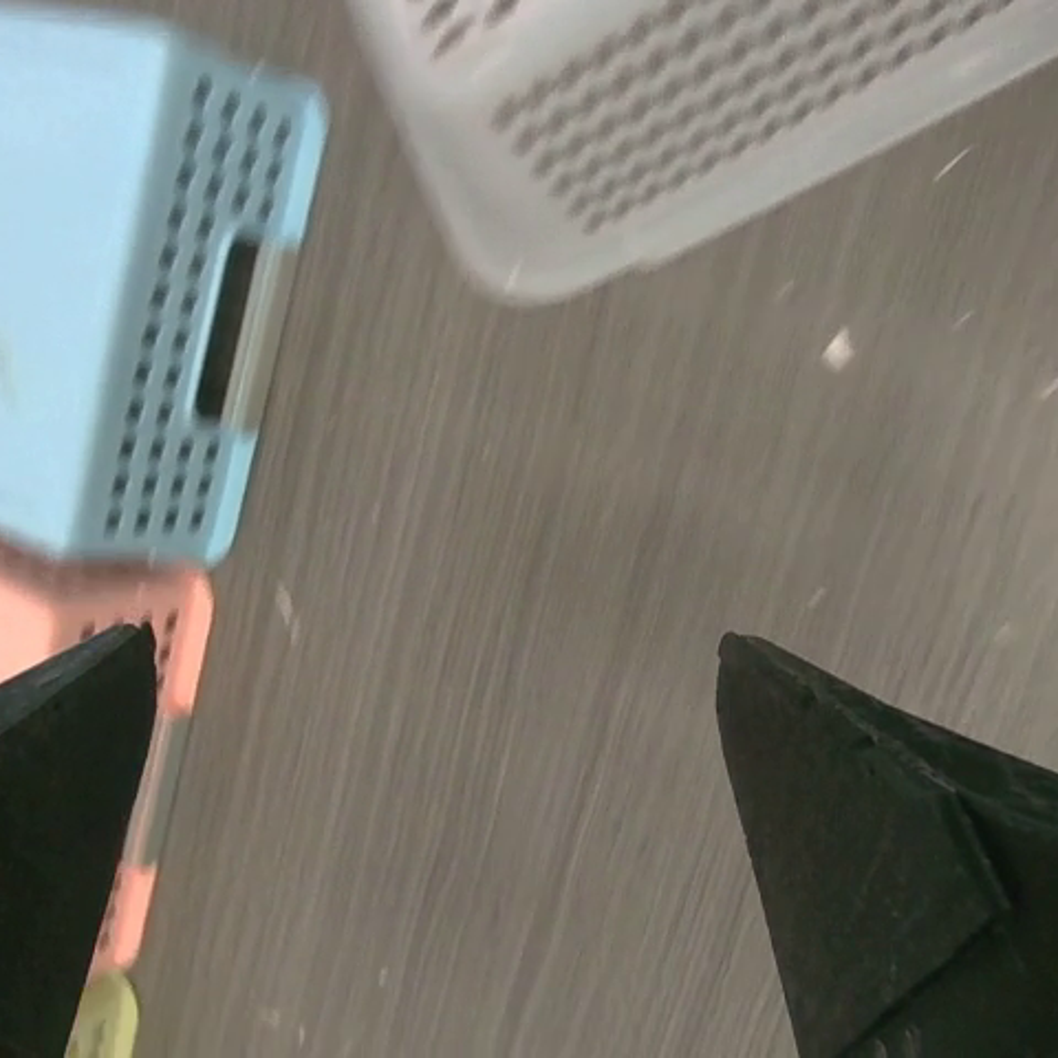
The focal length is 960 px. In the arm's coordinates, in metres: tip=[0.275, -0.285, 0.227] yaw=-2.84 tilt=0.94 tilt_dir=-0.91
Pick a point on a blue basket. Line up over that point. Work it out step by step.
Blue basket: at (5, 181)
Spot straight below the gripper: (696, 575)
Error right in the image ≈ -0.233 m
Error up in the image ≈ 0.146 m
Image right, in the arm's axes = (cos(yaw), sin(yaw)) = (cos(-2.84), sin(-2.84)) = (-0.955, -0.297)
Image up, in the arm's axes = (-sin(yaw), cos(yaw)) = (0.297, -0.955)
Move = error right × image right + error up × image up = -0.233 × (-0.955, -0.297) + 0.146 × (0.297, -0.955) = (0.266, -0.070) m
Goal = tip + move = (0.275, -0.285) + (0.266, -0.070) = (0.541, -0.355) m
Distance to move = √(0.266² + (-0.070)²) = 0.275 m
Lined up before moving (within 0.02 m)? 0.275 ≥ 0.02, so no
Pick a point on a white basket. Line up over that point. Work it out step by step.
White basket: at (616, 122)
Spot straight below the gripper: (696, 575)
Error right in the image ≈ -0.012 m
Error up in the image ≈ 0.141 m
Image right, in the arm's axes = (cos(yaw), sin(yaw)) = (cos(-2.84), sin(-2.84)) = (-0.955, -0.297)
Image up, in the arm's axes = (-sin(yaw), cos(yaw)) = (0.297, -0.955)
Move = error right × image right + error up × image up = -0.012 × (-0.955, -0.297) + 0.141 × (0.297, -0.955) = (0.053, -0.131) m
Goal = tip + move = (0.275, -0.285) + (0.053, -0.131) = (0.328, -0.416) m
Distance to move = √(0.053² + (-0.131)²) = 0.141 m
Lined up before moving (within 0.02 m)? 0.141 ≥ 0.02, so no
